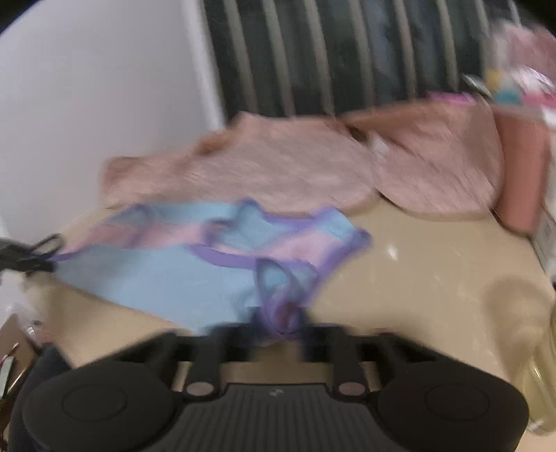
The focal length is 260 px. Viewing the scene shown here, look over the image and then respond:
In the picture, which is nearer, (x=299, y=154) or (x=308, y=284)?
(x=308, y=284)

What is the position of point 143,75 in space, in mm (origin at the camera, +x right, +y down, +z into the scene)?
(-443, -597, 639)

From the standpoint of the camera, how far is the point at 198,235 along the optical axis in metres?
0.297

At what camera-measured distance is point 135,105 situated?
2.133 ft

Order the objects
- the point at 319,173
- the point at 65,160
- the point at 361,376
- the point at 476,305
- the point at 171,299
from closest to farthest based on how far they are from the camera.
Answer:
the point at 361,376 < the point at 476,305 < the point at 171,299 < the point at 319,173 < the point at 65,160

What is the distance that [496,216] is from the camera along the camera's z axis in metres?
0.239

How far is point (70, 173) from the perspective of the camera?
516 millimetres

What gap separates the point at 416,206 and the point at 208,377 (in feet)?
0.999

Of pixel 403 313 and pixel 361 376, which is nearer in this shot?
pixel 361 376

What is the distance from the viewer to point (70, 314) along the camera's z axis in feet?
0.765

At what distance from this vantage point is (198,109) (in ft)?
2.970

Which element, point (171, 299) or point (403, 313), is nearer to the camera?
point (403, 313)

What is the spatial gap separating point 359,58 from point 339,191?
585mm

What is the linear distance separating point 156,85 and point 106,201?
0.458 meters

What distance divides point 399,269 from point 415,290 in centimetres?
2.8

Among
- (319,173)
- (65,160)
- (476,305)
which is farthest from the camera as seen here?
(65,160)

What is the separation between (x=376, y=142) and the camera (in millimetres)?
481

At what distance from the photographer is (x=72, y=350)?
186mm

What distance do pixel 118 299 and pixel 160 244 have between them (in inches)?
3.81

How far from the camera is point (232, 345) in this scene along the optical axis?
84mm

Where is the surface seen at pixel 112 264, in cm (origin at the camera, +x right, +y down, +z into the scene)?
(-21.1, 1.5, 28.9)

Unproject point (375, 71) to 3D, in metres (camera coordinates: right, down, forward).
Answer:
(0.294, -0.538, 0.592)

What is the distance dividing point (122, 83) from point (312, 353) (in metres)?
0.898
